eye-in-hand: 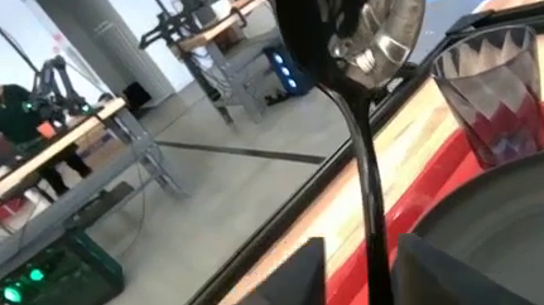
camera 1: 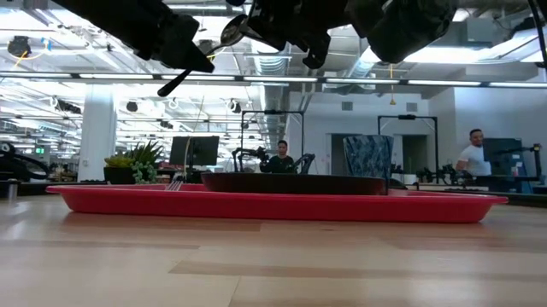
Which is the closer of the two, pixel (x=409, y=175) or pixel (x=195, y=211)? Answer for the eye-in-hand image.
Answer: pixel (x=409, y=175)
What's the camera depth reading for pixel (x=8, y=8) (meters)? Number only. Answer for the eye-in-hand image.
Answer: 4.90
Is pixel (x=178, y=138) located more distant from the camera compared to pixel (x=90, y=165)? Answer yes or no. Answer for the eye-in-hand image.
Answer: yes
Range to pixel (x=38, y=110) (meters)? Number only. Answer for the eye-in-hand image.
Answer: 3.52
